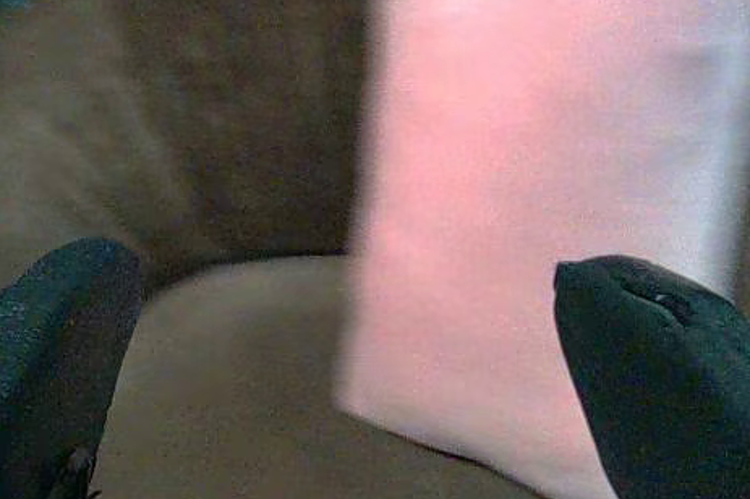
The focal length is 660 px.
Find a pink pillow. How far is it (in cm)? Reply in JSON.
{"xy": [569, 76], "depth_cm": 40.2}
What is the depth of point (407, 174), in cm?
48.5
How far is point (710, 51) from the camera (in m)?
0.37
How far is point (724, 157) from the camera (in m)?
0.39
